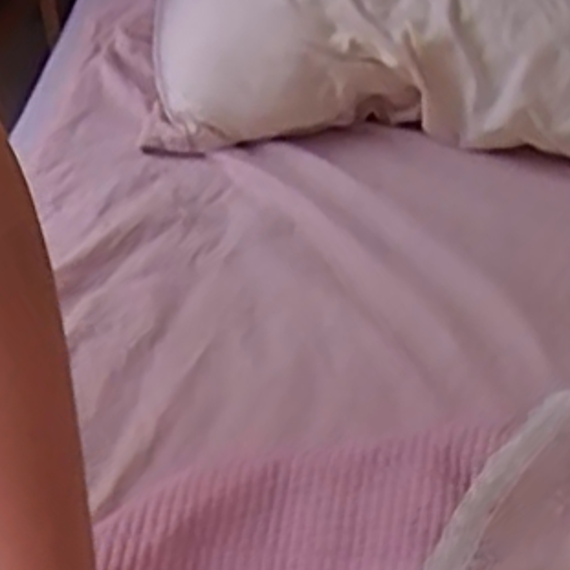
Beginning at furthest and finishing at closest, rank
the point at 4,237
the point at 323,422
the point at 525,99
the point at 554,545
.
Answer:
the point at 525,99 > the point at 323,422 > the point at 554,545 > the point at 4,237

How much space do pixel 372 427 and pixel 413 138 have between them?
0.338 m

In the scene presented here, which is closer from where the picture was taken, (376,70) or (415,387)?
(415,387)

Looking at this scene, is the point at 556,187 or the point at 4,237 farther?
the point at 556,187

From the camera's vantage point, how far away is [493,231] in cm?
95.7

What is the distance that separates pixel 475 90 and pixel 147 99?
1.081 feet

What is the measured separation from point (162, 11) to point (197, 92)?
0.140m

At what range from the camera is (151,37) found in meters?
1.103

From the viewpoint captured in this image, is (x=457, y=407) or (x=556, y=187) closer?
(x=457, y=407)

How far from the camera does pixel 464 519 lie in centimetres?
66.5

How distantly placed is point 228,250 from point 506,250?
9.84 inches

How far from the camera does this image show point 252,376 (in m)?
0.846

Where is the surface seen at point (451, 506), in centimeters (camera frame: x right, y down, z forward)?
(11.3, 15.0, 70.1)

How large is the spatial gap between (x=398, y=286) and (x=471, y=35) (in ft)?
0.769

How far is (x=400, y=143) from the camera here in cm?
102.7

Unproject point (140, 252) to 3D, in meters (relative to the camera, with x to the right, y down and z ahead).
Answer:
(-0.130, -0.029, 0.965)

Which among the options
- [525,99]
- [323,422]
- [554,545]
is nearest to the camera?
[554,545]

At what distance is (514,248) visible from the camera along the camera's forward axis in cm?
94.9

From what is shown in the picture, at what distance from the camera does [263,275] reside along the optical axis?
92.2 cm

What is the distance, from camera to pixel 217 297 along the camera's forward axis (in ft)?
3.007

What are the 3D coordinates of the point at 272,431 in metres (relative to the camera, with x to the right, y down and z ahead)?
(-0.010, 0.110, 0.792)

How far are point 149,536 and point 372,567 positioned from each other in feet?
0.485

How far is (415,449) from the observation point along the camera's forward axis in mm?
721
